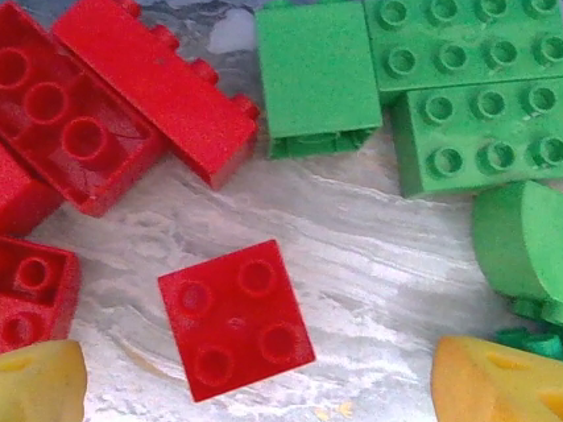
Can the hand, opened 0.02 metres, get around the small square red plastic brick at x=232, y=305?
no
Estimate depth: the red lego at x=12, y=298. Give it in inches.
about 5.7 inches
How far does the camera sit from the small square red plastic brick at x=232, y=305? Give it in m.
about 0.127 metres
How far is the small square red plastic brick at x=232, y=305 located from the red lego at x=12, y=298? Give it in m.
about 0.065 metres
